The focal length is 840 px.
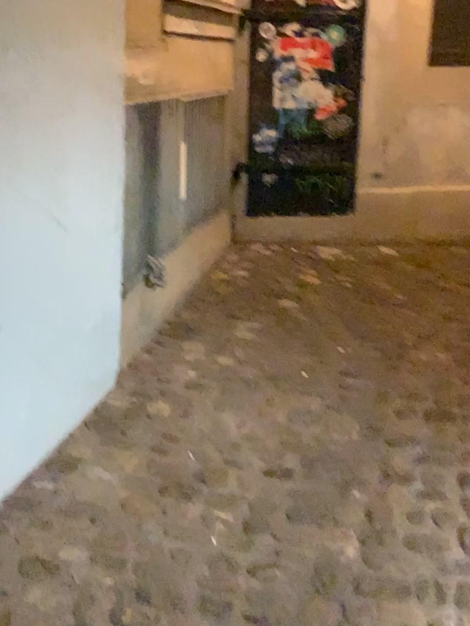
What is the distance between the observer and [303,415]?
271 centimetres

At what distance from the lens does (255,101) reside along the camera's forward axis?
4055 millimetres

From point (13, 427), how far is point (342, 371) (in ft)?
4.22

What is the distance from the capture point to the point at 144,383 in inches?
111

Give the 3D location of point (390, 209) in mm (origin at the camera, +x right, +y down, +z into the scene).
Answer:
(808, -539, 4318)

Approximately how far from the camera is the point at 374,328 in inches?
134

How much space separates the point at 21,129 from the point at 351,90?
2477mm

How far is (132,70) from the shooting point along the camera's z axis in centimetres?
257

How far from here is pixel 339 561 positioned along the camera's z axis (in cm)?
204

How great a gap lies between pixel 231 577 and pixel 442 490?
67 centimetres

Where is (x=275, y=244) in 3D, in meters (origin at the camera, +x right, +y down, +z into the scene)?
(0.20, -0.34, 4.23)

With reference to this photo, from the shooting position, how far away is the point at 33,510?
85.0 inches

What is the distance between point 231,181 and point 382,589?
2.47 metres

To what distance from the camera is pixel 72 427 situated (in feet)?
8.08

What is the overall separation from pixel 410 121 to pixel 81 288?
95.0 inches

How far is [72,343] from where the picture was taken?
2405 millimetres

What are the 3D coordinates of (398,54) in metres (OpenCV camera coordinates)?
(0.82, -1.29, 4.09)

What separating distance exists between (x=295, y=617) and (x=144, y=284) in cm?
136
